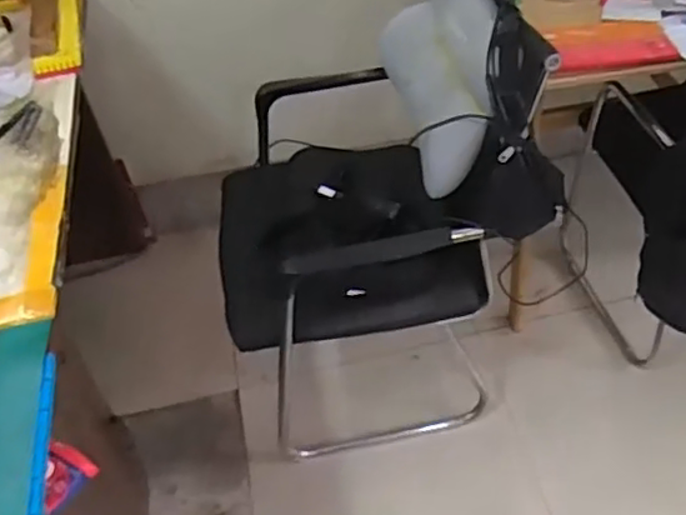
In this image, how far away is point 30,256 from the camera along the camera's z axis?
1091mm

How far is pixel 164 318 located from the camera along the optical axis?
1.861 metres

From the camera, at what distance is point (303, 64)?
6.444 feet

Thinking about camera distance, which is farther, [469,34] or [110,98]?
[110,98]

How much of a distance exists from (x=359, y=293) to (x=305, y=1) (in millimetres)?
894

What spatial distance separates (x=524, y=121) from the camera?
1075 mm

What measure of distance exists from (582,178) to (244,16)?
915 millimetres

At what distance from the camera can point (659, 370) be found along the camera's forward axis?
1.623 m

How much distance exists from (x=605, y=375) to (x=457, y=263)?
1.950ft

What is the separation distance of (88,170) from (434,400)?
0.993m

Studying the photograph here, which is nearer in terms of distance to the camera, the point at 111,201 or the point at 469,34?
the point at 469,34

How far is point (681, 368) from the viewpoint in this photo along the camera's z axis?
1.628 m

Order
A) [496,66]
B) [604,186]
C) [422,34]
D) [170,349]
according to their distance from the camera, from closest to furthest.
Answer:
[496,66]
[422,34]
[604,186]
[170,349]

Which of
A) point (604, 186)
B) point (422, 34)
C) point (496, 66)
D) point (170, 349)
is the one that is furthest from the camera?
point (170, 349)

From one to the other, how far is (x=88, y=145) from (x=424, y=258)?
96.1 cm

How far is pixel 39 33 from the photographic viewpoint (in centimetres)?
145.7

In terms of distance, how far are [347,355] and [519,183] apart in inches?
27.93

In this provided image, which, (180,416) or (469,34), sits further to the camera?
(180,416)

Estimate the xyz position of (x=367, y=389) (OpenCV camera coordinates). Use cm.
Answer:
(5.8, 29.4, 166.7)

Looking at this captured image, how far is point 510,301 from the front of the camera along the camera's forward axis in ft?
5.661

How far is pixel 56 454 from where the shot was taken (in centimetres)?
99.7

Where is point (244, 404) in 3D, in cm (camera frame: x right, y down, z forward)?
(-22.2, 33.7, 174.9)

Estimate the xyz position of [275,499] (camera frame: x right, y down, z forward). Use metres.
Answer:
(-0.135, 0.495, 1.556)
